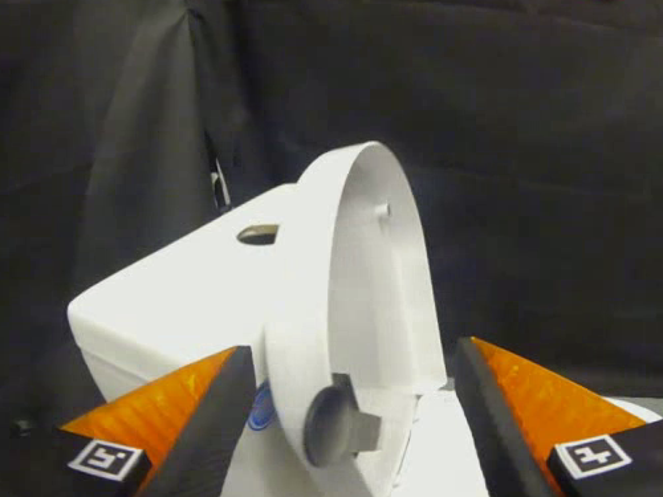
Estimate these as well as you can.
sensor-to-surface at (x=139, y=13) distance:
89.3 centimeters
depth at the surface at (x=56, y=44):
72.8 centimeters
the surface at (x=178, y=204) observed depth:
108.8 centimeters
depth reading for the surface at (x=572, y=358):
113.2 centimeters
